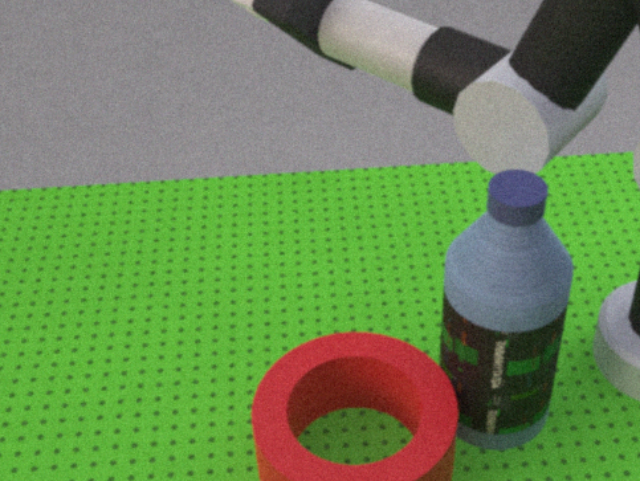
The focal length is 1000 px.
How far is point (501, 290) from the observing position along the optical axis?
0.507m

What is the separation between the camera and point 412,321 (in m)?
0.668

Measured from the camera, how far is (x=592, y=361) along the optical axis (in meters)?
0.635

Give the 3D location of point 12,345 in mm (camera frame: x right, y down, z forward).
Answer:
(-203, 69, 668)

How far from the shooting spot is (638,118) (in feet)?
6.617

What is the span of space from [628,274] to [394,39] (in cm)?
24.0

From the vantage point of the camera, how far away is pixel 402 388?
0.584 m

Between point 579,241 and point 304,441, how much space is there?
261 millimetres

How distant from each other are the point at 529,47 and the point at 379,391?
0.220 metres

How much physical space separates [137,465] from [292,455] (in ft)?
0.363

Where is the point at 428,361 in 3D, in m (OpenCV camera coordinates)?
(0.063, 0.070, 0.578)

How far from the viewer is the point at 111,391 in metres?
0.634

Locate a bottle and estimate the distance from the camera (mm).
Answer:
(505, 314), 511 mm

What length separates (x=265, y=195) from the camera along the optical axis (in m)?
0.773

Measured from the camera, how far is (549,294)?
0.510 meters
